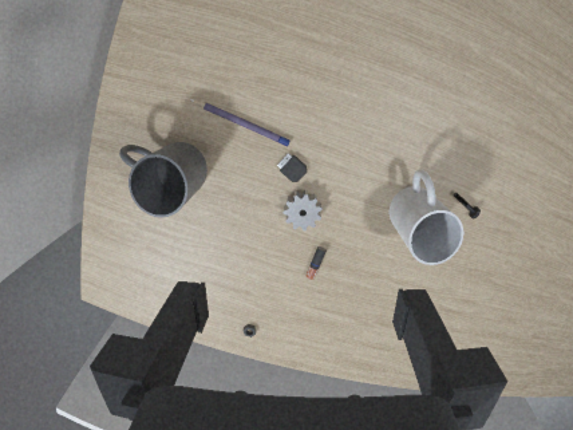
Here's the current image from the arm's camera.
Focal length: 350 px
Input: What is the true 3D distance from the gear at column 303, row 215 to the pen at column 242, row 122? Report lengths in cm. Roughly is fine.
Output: 15 cm
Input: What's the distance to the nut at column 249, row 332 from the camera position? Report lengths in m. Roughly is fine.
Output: 0.57 m
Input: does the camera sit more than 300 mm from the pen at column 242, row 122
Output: yep
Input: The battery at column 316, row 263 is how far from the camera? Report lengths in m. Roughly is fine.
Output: 0.50 m
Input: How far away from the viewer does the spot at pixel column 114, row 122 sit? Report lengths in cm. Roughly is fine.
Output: 46 cm
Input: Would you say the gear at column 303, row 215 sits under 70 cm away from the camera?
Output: yep
